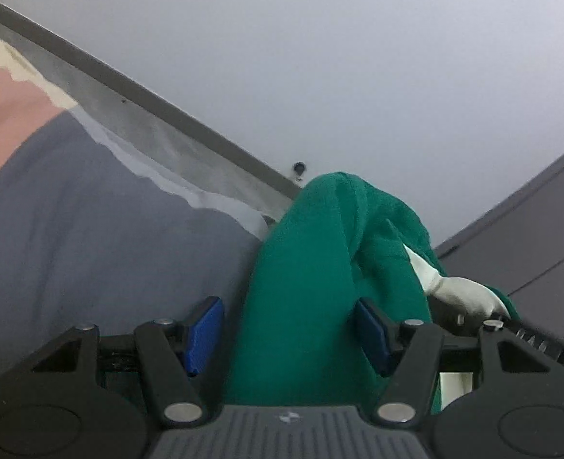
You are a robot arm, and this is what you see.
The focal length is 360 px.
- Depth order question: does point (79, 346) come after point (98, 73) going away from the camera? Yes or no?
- No
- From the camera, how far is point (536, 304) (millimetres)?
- Around 1118 mm.
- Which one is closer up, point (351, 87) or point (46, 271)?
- Closer: point (46, 271)
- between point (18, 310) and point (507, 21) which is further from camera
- The farther one is point (507, 21).
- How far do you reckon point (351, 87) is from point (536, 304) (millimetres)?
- About 1060 mm apart.
